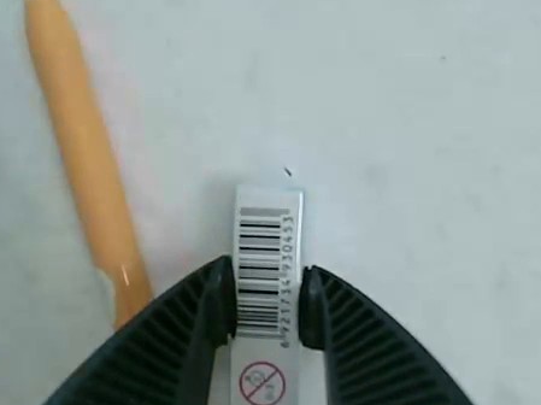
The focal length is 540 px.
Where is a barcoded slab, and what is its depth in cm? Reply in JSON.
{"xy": [264, 241], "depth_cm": 13.5}
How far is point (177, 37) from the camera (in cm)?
14.3
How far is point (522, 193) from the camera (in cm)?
13.9
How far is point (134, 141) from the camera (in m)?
0.145
